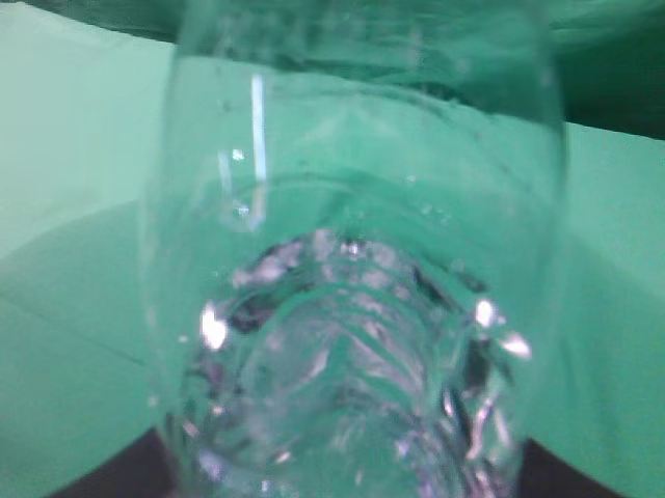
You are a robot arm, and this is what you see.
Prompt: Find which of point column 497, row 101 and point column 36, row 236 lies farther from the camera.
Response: Point column 497, row 101 lies farther out.

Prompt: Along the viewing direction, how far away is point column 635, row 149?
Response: Roughly 378 millimetres.

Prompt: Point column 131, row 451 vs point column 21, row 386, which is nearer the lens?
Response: Going with point column 131, row 451.

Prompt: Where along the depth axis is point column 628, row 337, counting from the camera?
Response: Somewhere near 236 millimetres.

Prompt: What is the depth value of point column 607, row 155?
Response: Close to 373 millimetres.

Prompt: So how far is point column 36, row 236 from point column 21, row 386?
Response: Estimated: 115 millimetres.

